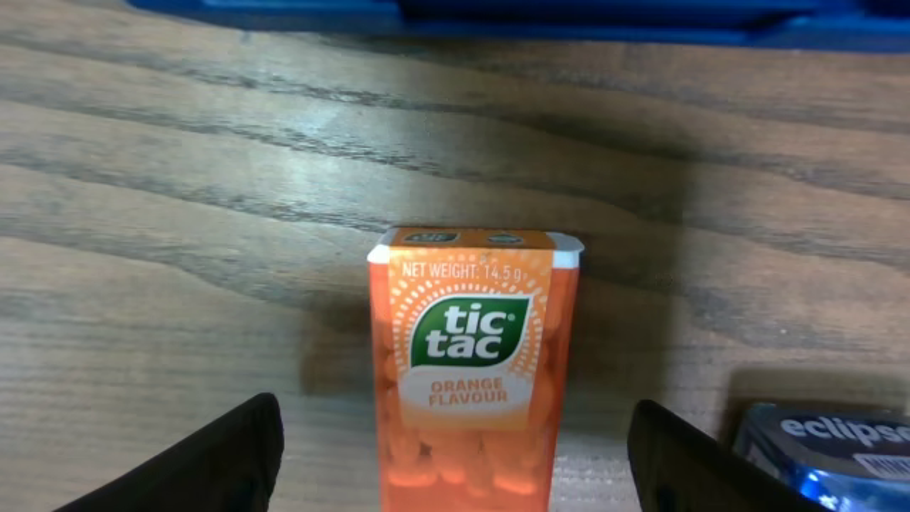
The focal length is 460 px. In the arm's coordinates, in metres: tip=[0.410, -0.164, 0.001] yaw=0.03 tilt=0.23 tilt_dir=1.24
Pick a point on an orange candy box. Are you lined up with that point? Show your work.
Orange candy box: at (477, 354)
Spot straight below the gripper: (446, 427)
Offset right in the picture: about 0.006 m
Offset up in the picture: about 0.020 m
Picture right, in the arm's axes = (cos(yaw), sin(yaw)) = (cos(0.03), sin(0.03)) = (1.000, 0.030)
Picture up, in the arm's axes = (-sin(yaw), cos(yaw)) = (-0.030, 1.000)
Move = offset right * picture right + offset up * picture up = 0.006 * (1.000, 0.030) + 0.020 * (-0.030, 1.000) = (0.005, 0.020) m
Goal = tip + move = (0.410, -0.164) + (0.005, 0.020) = (0.415, -0.144) m
Distance to move = sqrt(0.005^2 + 0.020^2) = 0.021 m
Lined up (within 0.02 m)? 0.021 >= 0.02, so no
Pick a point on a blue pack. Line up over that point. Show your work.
Blue pack: at (833, 441)
Spot straight below the gripper: (446, 427)
Offset right in the picture: about 0.079 m
Offset up in the picture: about 0.000 m
Picture right, in the arm's axes = (cos(yaw), sin(yaw)) = (cos(0.03), sin(0.03)) = (1.000, 0.030)
Picture up, in the arm's axes = (-sin(yaw), cos(yaw)) = (-0.030, 1.000)
Move = offset right * picture right + offset up * picture up = 0.079 * (1.000, 0.030) + 0.000 * (-0.030, 1.000) = (0.079, 0.002) m
Goal = tip + move = (0.410, -0.164) + (0.079, 0.002) = (0.489, -0.162) m
Distance to move = sqrt(0.079^2 + 0.002^2) = 0.079 m
Lined up to begin with (within 0.02 m)? 0.079 >= 0.02, so no
